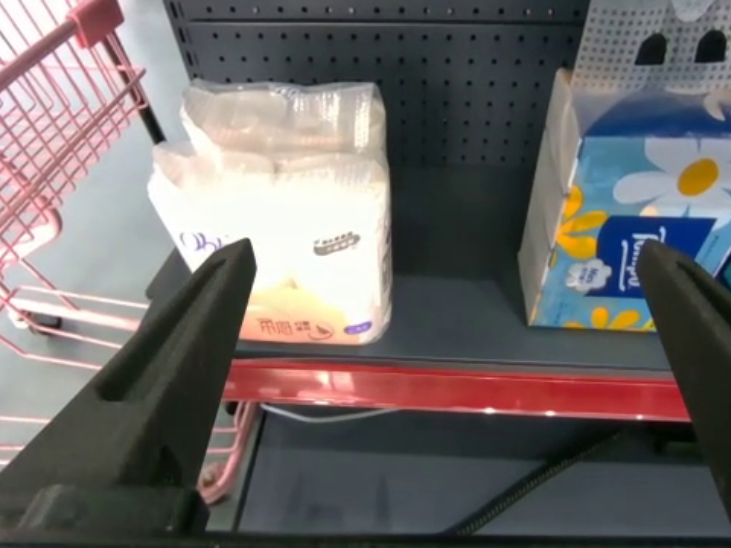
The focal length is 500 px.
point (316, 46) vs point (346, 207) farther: point (316, 46)
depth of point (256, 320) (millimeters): 399
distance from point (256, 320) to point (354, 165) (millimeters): 148
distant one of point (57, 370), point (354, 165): point (57, 370)
